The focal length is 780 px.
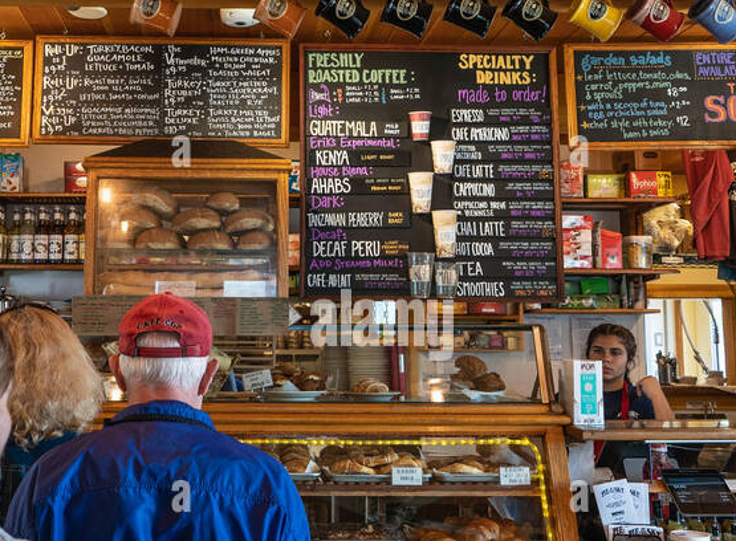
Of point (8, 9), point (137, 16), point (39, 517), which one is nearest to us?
point (39, 517)

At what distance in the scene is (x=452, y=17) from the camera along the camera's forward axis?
3443 millimetres

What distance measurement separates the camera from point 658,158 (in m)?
6.57

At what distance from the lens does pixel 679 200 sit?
6.02 m

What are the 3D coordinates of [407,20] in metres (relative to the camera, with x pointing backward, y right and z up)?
(-3.45, 0.17, 1.01)

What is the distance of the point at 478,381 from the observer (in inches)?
149

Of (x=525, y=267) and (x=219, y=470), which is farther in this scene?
(x=525, y=267)

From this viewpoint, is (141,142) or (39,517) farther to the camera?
(141,142)

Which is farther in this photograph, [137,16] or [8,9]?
[8,9]

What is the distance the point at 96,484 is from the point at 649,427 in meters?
1.99

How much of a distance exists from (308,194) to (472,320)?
1832 mm

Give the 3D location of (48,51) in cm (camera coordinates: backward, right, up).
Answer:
(-400, -154, 102)

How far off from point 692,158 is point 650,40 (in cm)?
166

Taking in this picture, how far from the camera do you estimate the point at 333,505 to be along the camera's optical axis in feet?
8.93

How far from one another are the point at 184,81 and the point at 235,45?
1.02 feet

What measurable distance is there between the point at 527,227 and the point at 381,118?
34.4 inches

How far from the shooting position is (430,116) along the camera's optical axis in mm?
3881

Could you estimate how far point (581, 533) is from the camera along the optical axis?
9.50ft

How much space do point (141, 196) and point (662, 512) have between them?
9.68 feet

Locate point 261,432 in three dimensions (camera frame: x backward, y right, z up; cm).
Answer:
(-267, -37, -58)

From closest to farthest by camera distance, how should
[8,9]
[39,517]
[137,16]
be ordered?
[39,517] < [137,16] < [8,9]

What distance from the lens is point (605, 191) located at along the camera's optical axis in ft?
19.7

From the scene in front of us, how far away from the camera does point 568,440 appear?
2.80m
